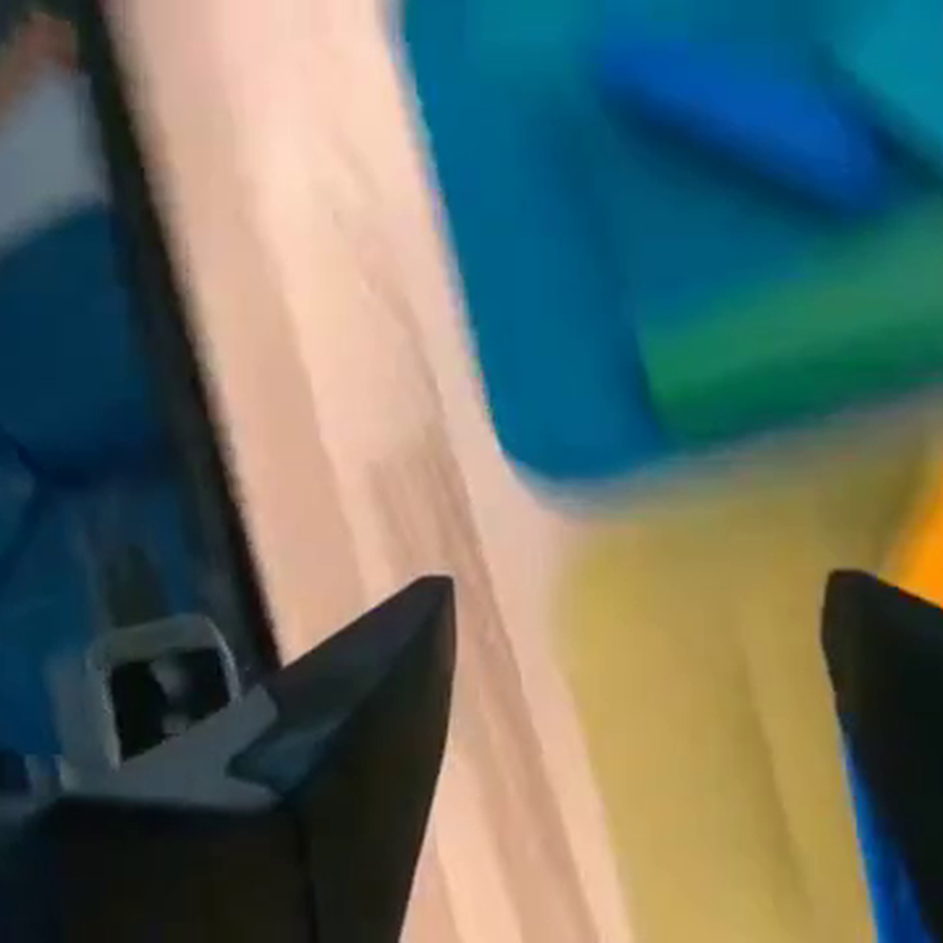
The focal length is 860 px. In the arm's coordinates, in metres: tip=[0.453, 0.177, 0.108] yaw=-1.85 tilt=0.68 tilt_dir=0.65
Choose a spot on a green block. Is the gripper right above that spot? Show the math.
Green block: pixel (868, 323)
Going straight down, the gripper lands at: (855, 565)
Error right in the image ≈ 0.008 m
Error up in the image ≈ 0.052 m
Image right, in the arm's axes = (cos(yaw), sin(yaw)) = (cos(-1.85), sin(-1.85)) = (-0.276, -0.961)
Image up, in the arm's axes = (-sin(yaw), cos(yaw)) = (0.961, -0.276)
Move = error right * image right + error up * image up = 0.008 * (-0.276, -0.961) + 0.052 * (0.961, -0.276) = (0.048, -0.022) m
Goal = tip + move = (0.453, 0.177) + (0.048, -0.022) = (0.501, 0.155) m
Distance to move = sqrt(0.048^2 + (-0.022)^2) = 0.053 m
Lined up (within 0.02 m)? 0.053 >= 0.02, so no
